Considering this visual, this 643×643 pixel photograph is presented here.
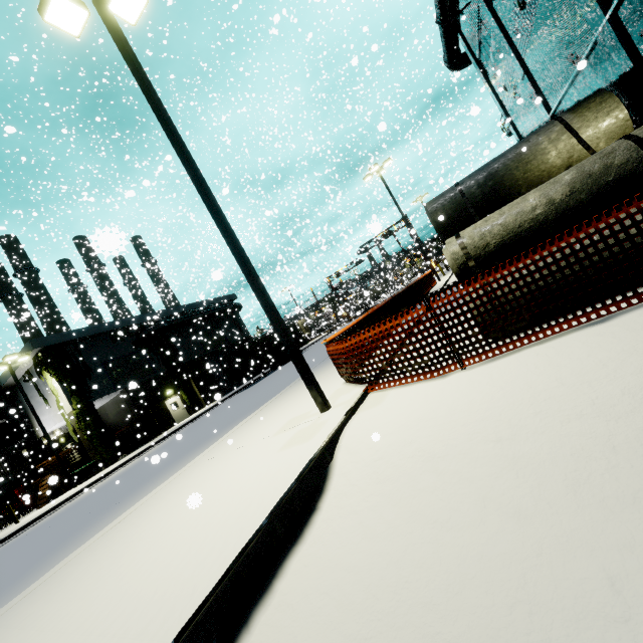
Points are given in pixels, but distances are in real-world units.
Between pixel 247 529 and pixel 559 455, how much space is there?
291cm

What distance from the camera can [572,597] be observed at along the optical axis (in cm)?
171

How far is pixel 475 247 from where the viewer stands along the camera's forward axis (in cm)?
540

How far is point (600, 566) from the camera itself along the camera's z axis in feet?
5.87

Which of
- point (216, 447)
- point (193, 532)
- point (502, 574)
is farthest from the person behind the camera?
point (216, 447)

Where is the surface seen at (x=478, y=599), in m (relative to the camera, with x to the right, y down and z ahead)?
(0.96, 1.69, 1.96)

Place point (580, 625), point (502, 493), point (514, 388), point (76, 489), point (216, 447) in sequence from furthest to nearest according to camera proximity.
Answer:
1. point (76, 489)
2. point (216, 447)
3. point (514, 388)
4. point (502, 493)
5. point (580, 625)

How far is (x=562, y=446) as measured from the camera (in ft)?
8.16

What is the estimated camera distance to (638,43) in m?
8.46

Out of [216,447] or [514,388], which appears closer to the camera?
[514,388]

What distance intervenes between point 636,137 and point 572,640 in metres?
5.88

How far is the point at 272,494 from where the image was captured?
12.3 feet

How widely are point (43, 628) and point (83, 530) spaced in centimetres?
653

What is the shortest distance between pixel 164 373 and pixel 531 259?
32.5 meters

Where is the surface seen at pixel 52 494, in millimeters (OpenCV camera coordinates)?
(-19318, 12457, 23109)

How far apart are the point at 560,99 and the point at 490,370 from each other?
15950 millimetres

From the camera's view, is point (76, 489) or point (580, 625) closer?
point (580, 625)

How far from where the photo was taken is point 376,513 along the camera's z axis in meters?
3.18

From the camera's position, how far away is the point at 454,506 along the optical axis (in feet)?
8.72

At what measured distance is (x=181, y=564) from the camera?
332 centimetres

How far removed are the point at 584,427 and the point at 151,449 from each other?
2498 cm

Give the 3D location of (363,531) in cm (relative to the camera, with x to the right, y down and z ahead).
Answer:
(40, 200, 305)
